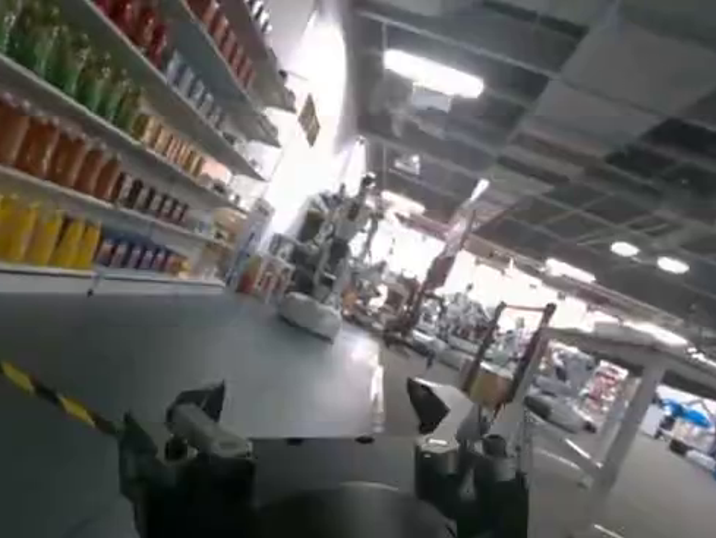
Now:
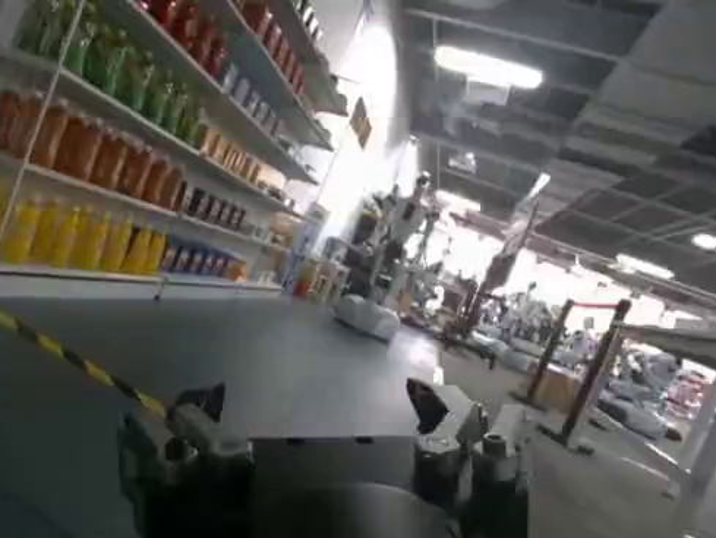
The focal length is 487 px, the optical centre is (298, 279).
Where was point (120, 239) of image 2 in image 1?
[50, 230]
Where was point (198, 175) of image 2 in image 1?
[137, 166]
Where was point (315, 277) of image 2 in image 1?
[260, 274]
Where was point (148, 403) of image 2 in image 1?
[71, 409]
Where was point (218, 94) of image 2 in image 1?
[161, 83]
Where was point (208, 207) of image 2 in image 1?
[148, 199]
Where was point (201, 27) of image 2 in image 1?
[143, 11]
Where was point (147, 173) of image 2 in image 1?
[80, 162]
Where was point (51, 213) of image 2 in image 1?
out of view
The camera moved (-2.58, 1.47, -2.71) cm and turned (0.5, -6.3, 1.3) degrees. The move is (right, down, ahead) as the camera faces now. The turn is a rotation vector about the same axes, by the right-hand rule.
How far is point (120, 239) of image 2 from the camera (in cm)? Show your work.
In image 1: (50, 230)
Lens distortion: small
With the camera's turn undone = (50, 230) rotated by (-0.5, 6.3, -1.3) degrees = (113, 241)
Shift in x = 113 - 120 = -7 px, too small to triangulate
Depth ≈ 211.1 cm
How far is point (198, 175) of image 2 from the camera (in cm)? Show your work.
In image 1: (137, 166)
Lens distortion: small
With the camera's turn undone = (137, 166) rotated by (-0.5, 6.3, -1.3) degrees = (192, 177)
Shift in x = 192 - 198 = -6 px, too small to triangulate
Depth ≈ 282.3 cm
